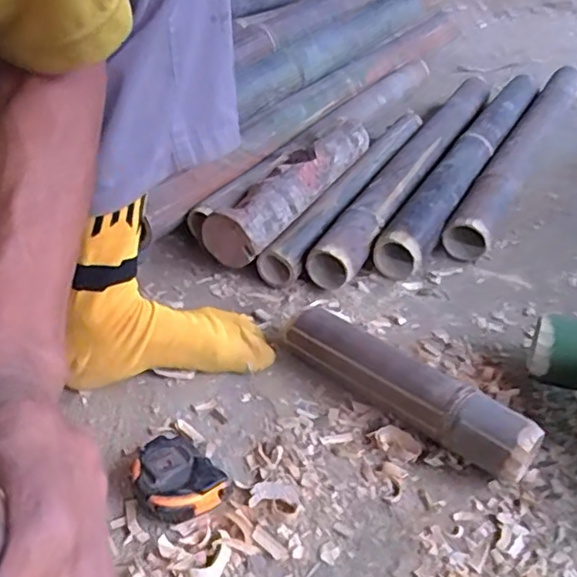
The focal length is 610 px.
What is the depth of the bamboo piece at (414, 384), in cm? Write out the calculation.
Endpoints: (289, 320), (532, 460)
Actual span: about 25.9 cm
Span in the image = sqrt((532 - 289)^2 + (460 - 320)^2) = 280 px
Depth = focal length * actual span / span in the image = 610 * 25.9 / 280 = 56.4 cm
